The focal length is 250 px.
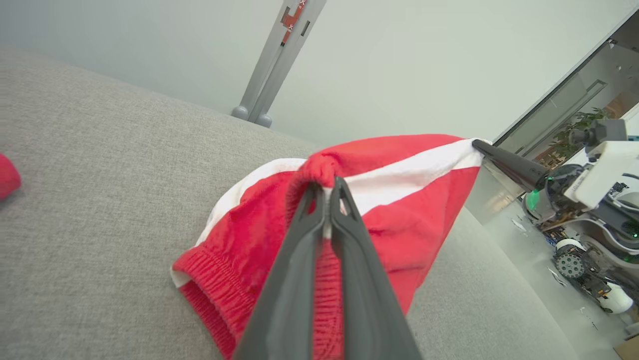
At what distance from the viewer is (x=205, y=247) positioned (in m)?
0.166

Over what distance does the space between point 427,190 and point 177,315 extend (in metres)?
0.196

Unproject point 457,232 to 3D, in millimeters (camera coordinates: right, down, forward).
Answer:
(276, 120, 480)

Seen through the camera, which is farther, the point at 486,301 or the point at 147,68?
the point at 147,68

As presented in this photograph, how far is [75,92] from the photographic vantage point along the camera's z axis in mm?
226

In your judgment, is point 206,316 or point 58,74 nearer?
point 206,316

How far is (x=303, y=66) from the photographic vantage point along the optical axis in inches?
24.20

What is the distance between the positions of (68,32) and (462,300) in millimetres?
807

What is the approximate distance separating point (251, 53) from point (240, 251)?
524mm

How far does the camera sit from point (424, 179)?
0.649ft

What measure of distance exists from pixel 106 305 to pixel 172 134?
0.172 meters

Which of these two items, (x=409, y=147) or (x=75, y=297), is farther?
(x=409, y=147)

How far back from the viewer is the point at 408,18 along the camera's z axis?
0.600 meters

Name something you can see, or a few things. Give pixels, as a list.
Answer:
- garment [395, 220]
- elastic waistband [319, 172]

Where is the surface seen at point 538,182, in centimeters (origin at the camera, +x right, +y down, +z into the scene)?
(21.4, 1.1, 23.0)

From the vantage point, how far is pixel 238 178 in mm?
254

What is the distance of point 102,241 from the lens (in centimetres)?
15.0

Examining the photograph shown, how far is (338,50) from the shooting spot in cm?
60.9
